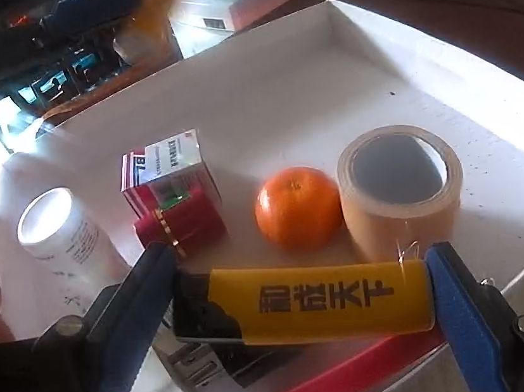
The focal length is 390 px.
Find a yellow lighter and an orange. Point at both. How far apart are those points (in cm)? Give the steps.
Yellow lighter: pixel (322, 304), depth: about 10.3 cm
Orange: pixel (298, 208), depth: about 16.3 cm
Offset across the image: about 1.9 cm
Depth offset = 16.3 - 10.3 = 6.0 cm
Total distance = sqrt(offset across the image^2 + depth offset^2) = sqrt(1.9^2 + 6.0^2) = 6.3 cm
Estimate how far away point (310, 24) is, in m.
0.310
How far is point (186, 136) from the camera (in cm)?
21.1
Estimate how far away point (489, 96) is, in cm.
20.9
